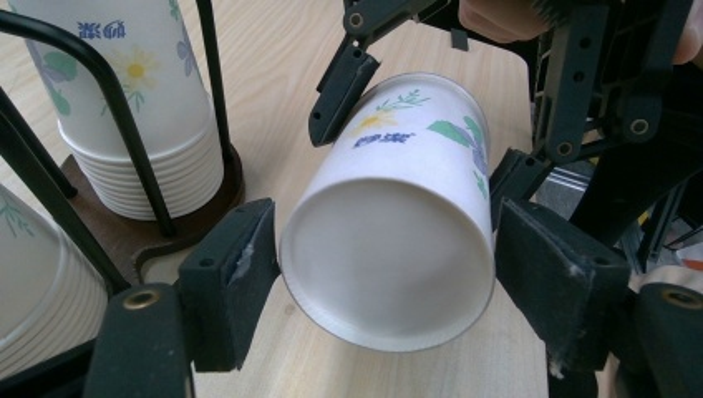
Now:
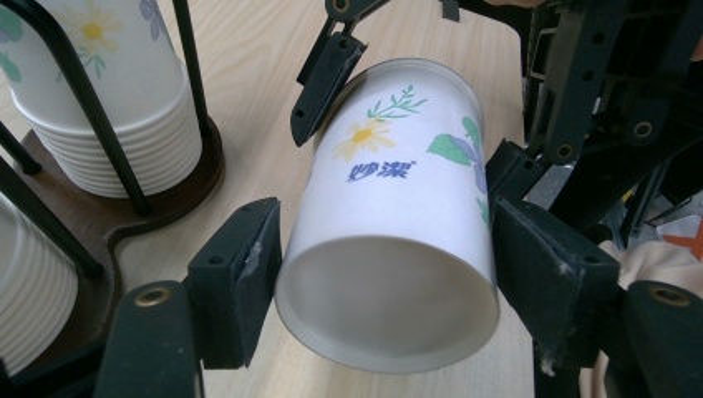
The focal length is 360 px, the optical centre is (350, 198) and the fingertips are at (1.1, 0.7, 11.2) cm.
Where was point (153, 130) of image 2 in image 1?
[182, 157]
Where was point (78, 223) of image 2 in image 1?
[109, 243]
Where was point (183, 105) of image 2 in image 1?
[209, 134]
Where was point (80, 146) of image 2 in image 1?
[115, 172]
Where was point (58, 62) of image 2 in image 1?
[105, 94]
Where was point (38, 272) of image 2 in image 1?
[76, 291]
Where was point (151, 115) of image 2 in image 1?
[181, 143]
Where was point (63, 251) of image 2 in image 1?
[97, 270]
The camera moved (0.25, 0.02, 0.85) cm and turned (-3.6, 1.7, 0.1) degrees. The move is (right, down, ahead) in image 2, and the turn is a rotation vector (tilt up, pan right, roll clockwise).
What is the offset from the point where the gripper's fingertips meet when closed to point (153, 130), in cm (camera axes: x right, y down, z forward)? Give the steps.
Same point in image 1: (182, 157)
Lens distortion: small
Without the rotation = (182, 157) rotated by (3.6, -1.7, -0.1) degrees = (167, 133)
Disparity in x = 167 - 153 = 14 px
Pixels from centre = 167 - 350 = -183 px
Depth = (focal length · move right - pixels from centre · move ahead) / disparity = (360 · 0.25 - (-183) · 0.85) / 14 = (90 - (-155.55)) / 14 = 245.55 / 14 = 17.5 cm
Right of the camera = (x - centre x) · depth / focal length = (153 - 350) · 17.5 / 360 = -9.6 cm
Down from the camera = (y - centre y) · depth / focal length = (130 - 198) · 17.5 / 360 = -3.3 cm
From the fingertips = (right, down, depth) - fingertips = (-9.6, -3.3, 17.5) - (1.1, 0.7, 11.2) = (-10.7, -4.0, 6.3) cm
Is that point where the fingertips would close? no
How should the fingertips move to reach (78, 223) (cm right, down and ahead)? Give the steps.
Same point in image 1: (109, 243)
Lens distortion: small
Without the rotation = (109, 243) rotated by (3.6, -1.7, -0.1) degrees = (95, 221)
Disparity in x = 95 - 78 = 17 px
Pixels from centre = 95 - 350 = -255 px
Depth = (focal length · move right - pixels from centre · move ahead) / disparity = (360 · 0.25 - (-255) · 0.85) / 17 = (90 - (-216.75)) / 17 = 306.75 / 17 = 18.0 cm
Right of the camera = (x - centre x) · depth / focal length = (78 - 350) · 18.0 / 360 = -13.6 cm
Down from the camera = (y - centre y) · depth / focal length = (223 - 198) · 18.0 / 360 = 1.2 cm
From the fingertips = (right, down, depth) - fingertips = (-13.6, 1.2, 18.0) - (1.1, 0.7, 11.2) = (-14.7, 0.5, 6.8) cm
Is that point where the fingertips would close? no
